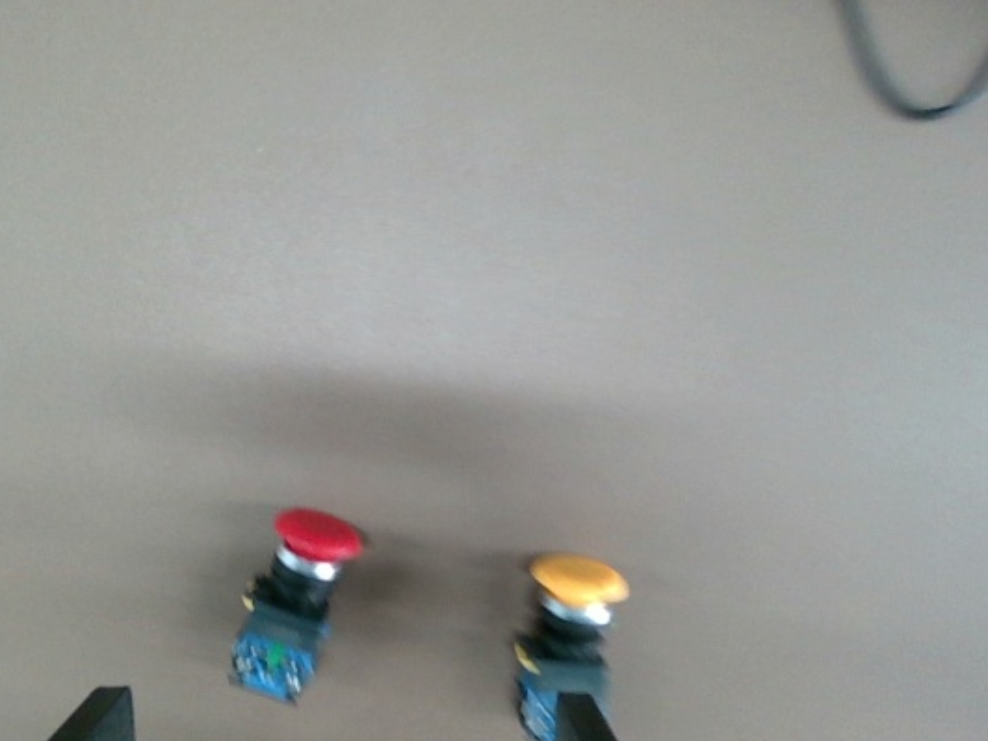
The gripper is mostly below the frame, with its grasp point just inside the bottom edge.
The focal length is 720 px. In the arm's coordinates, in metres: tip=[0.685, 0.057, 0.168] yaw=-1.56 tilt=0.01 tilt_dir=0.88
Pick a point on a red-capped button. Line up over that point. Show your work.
Red-capped button: pixel (316, 537)
Spot straight below the gripper: (373, 537)
Gap right in the image ~ -0.023 m
Gap up in the image ~ 0.006 m
Image right, in the arm's axes = (cos(yaw), sin(yaw)) = (cos(-1.56), sin(-1.56)) = (0.011, -1.000)
Image up, in the arm's axes = (-sin(yaw), cos(yaw)) = (1.000, 0.011)
Move = gap right * image right + gap up * image up = -0.023 * (0.011, -1.000) + 0.006 * (1.000, 0.011) = (0.006, 0.023) m
Goal = tip + move = (0.685, 0.057) + (0.006, 0.023) = (0.691, 0.080) m
Length of the move = sqrt(0.006**2 + 0.023**2) = 0.024 m
Already lined up (within 0.02 m)? 0.024 >= 0.02, so no
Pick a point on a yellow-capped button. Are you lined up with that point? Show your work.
Yellow-capped button: pixel (582, 584)
Spot straight below the gripper: (373, 537)
Gap right in the image ~ 0.091 m
Gap up in the image ~ -0.016 m
Image right, in the arm's axes = (cos(yaw), sin(yaw)) = (cos(-1.56), sin(-1.56)) = (0.011, -1.000)
Image up, in the arm's axes = (-sin(yaw), cos(yaw)) = (1.000, 0.011)
Move = gap right * image right + gap up * image up = 0.091 * (0.011, -1.000) + (-0.016) * (1.000, 0.011) = (-0.015, -0.091) m
Goal = tip + move = (0.685, 0.057) + (-0.015, -0.091) = (0.670, -0.034) m
Length of the move = sqrt((-0.015)**2 + (-0.091)**2) = 0.092 m
Lined up (within 0.02 m)? 0.092 >= 0.02, so no
